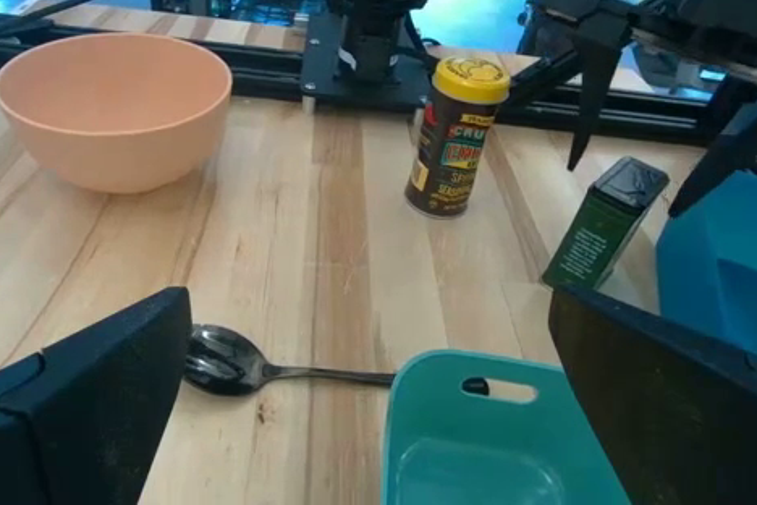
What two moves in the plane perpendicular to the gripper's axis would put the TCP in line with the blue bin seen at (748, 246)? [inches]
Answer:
You'd move 11.7 in right and 3.7 in down.
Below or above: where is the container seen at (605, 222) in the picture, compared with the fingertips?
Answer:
The container seen at (605, 222) appears above the fingertips in the picture.
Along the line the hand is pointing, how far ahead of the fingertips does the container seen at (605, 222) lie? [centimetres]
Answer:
Something like 18.8 cm.
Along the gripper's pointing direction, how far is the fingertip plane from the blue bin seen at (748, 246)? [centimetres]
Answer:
25.8 cm more.
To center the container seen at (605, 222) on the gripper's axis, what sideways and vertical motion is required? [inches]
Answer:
Move 5.8 in right and 2.0 in down.
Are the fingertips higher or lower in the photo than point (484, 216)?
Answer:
The fingertips are lower in the photo.
